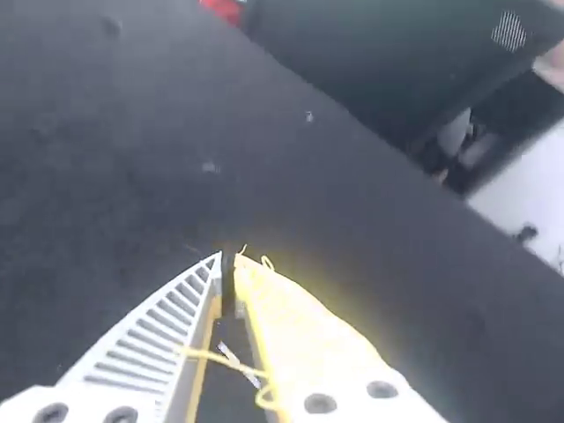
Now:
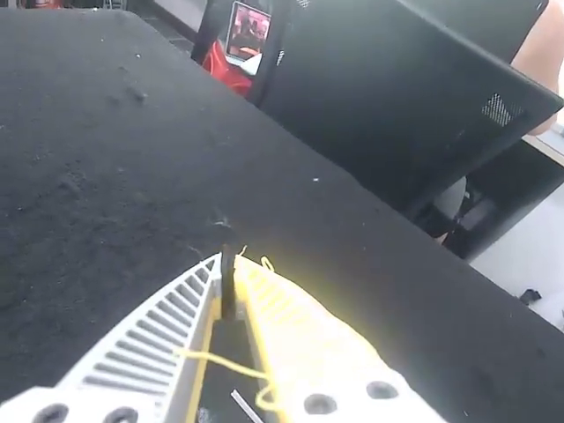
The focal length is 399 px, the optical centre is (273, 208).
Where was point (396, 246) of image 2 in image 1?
[397, 183]
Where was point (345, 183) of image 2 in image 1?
[345, 119]
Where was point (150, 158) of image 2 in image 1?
[134, 96]
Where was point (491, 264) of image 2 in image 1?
[490, 200]
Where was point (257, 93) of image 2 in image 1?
[249, 23]
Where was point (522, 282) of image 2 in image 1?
[519, 218]
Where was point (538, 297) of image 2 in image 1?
[536, 233]
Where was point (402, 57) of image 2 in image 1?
out of view
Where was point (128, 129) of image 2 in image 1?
[108, 65]
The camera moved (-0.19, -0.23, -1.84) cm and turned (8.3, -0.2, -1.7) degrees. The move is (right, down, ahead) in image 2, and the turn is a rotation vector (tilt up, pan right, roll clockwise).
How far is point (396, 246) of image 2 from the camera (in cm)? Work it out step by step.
Match in image 1: (397, 183)
Lens distortion: small
Without the rotation = (397, 183) rotated by (-8.3, 0.2, 1.7) degrees = (399, 245)
Parallax in x = 399 - 396 = 3 px, too small to triangulate
Estimated depth ≈ 47.1 cm
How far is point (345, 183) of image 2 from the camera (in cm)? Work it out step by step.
Match in image 1: (345, 119)
Lens distortion: small
Without the rotation = (345, 119) rotated by (-8.3, 0.2, 1.7) degrees = (347, 180)
Parallax in y = 180 - 183 = -3 px, too small to triangulate
Estimated depth ≈ 54.0 cm
